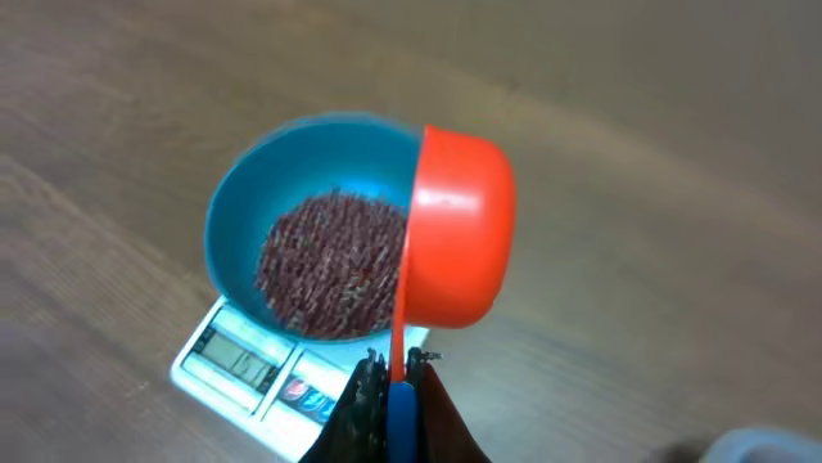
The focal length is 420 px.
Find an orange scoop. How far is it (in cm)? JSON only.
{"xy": [464, 198], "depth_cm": 10.8}
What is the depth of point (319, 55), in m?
0.489
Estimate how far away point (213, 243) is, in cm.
25.8
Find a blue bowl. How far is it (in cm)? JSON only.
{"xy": [349, 152], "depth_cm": 32.6}
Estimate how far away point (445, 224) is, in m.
0.107
